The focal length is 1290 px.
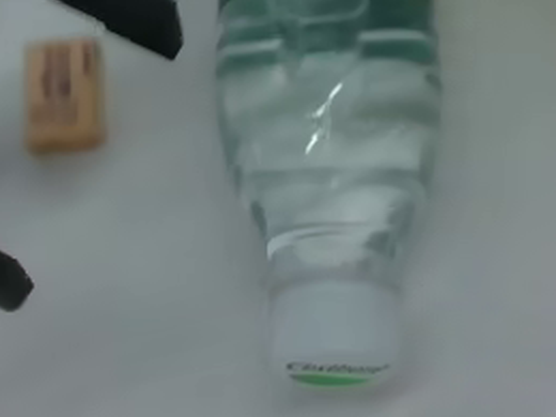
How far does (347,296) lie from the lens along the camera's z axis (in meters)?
0.316

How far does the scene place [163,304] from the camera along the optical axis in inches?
14.05

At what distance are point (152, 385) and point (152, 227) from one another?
46 millimetres

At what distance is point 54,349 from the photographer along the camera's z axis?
1.166 feet

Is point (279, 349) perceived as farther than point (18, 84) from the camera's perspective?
No

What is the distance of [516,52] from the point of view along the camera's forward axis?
1.241ft

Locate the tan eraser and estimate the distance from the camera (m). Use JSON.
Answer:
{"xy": [65, 95], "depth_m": 0.380}

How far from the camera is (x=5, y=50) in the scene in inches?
15.79

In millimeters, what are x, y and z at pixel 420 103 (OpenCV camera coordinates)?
(36, -26, 324)

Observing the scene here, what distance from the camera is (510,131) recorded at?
367 millimetres

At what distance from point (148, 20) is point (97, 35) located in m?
0.103

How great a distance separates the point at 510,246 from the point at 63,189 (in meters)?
0.129

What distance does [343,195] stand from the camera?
0.318 meters

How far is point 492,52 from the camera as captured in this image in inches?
14.93

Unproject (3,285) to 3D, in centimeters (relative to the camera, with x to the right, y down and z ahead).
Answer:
(-6.1, 1.7, 29.1)

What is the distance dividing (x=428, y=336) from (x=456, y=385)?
0.015 m

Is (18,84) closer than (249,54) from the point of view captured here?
No
